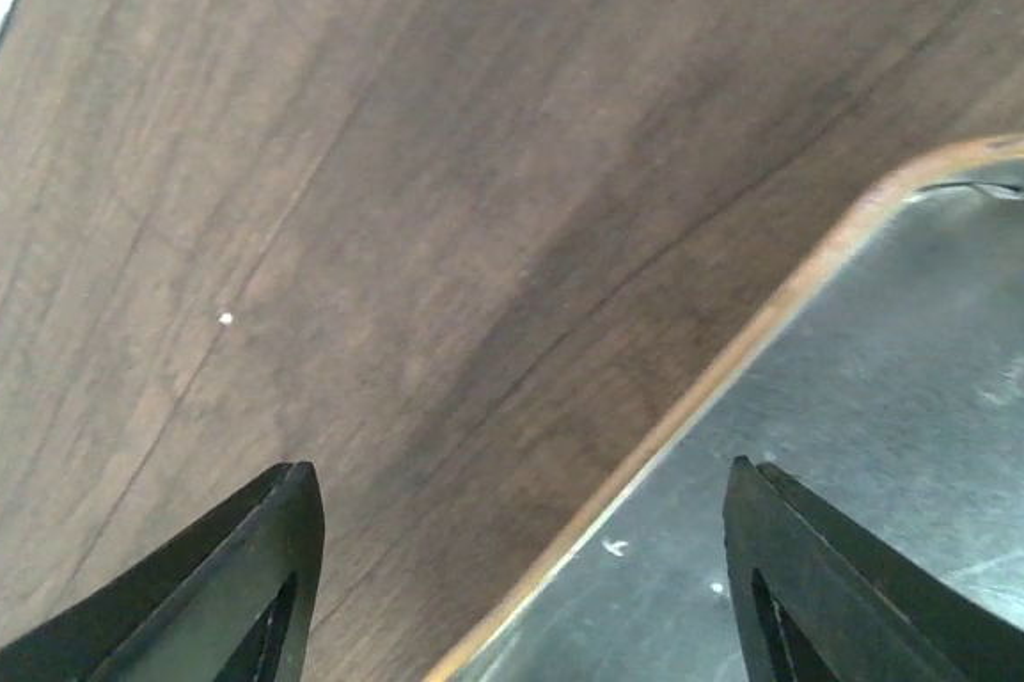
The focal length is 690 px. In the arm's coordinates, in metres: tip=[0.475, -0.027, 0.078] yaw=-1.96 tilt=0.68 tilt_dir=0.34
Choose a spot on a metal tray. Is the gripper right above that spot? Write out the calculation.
Metal tray: at (907, 375)
Where the gripper would land: (655, 431)
Gap right in the image ~ 0.047 m
Gap up in the image ~ 0.015 m
Image right, in the arm's axes = (cos(yaw), sin(yaw)) = (cos(-1.96), sin(-1.96)) = (-0.379, -0.925)
Image up, in the arm's axes = (-sin(yaw), cos(yaw)) = (0.925, -0.379)
Move = gap right * image right + gap up * image up = 0.047 * (-0.379, -0.925) + 0.015 * (0.925, -0.379) = (-0.004, -0.049) m
Goal = tip + move = (0.475, -0.027) + (-0.004, -0.049) = (0.471, -0.076) m
Distance to move = sqrt((-0.004)**2 + (-0.049)**2) = 0.049 m
Lined up (within 0.02 m)? 0.049 >= 0.02, so no
